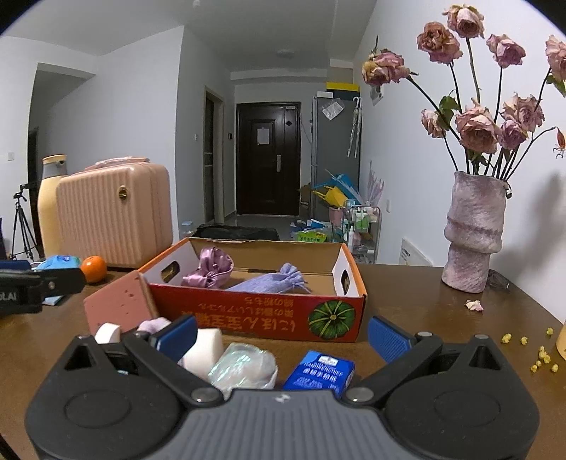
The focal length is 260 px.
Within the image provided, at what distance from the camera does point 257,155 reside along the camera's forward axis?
15.186 ft

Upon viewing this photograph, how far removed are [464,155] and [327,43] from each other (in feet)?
10.33

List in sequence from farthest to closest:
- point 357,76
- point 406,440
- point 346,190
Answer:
point 357,76, point 346,190, point 406,440

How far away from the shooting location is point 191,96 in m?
2.63

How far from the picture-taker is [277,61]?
11.318ft

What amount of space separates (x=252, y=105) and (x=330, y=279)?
474.9cm

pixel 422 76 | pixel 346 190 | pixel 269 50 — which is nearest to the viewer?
pixel 422 76

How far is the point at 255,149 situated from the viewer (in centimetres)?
459.0

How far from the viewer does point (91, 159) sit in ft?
8.36

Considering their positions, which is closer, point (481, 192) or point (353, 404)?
point (353, 404)

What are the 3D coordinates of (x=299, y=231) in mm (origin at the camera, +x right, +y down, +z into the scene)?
(171, -268, 2895)

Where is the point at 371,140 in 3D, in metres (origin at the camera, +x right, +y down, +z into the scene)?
(0.836, -1.091, 2.236)

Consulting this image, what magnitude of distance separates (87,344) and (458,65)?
119.8 cm

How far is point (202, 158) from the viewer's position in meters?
3.31

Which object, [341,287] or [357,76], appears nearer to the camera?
[341,287]

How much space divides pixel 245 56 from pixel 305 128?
5.686ft

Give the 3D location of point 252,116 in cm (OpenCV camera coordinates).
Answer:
(-58.8, -257.5, 436.9)

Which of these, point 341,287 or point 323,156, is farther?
point 323,156

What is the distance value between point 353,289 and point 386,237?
1598 mm

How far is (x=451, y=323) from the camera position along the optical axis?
1.179 ft

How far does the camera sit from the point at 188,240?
1.761 feet

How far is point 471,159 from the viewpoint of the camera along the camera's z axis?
378 millimetres

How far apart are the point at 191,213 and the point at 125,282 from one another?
3.08 metres
